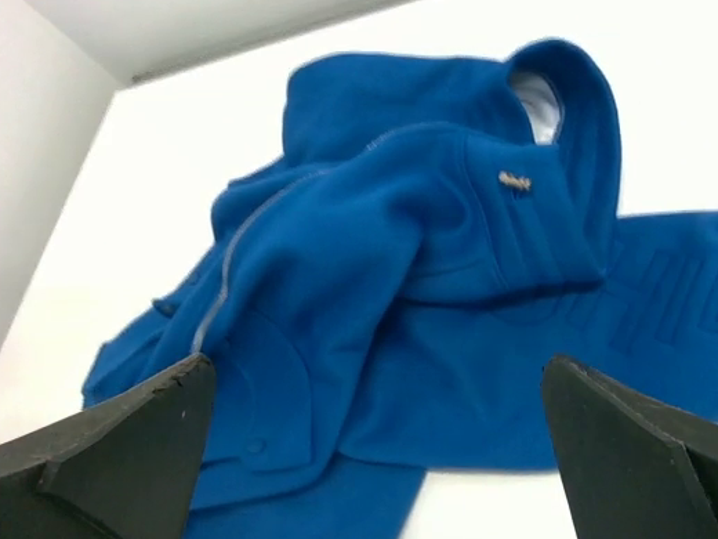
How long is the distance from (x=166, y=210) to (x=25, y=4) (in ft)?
1.504

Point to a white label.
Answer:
(536, 98)

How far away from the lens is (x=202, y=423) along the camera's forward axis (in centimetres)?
13.9

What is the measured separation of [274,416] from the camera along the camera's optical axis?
438 millimetres

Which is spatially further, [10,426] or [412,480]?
[10,426]

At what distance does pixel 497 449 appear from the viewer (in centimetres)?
37.9

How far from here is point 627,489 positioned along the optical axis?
9.5cm

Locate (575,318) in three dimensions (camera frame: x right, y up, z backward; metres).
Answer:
(0.161, -0.037, -0.396)

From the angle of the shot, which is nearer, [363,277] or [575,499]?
[575,499]

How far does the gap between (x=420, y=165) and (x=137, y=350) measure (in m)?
0.323

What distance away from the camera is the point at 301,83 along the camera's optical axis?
57.4 centimetres

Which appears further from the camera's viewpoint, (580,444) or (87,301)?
(87,301)

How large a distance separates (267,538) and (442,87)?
418 millimetres

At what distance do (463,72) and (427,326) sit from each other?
244 mm

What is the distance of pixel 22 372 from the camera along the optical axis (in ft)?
2.349

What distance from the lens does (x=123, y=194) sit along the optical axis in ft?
2.569

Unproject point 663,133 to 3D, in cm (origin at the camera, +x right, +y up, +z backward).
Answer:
(24.9, 11.1, -43.2)

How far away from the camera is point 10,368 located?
733mm
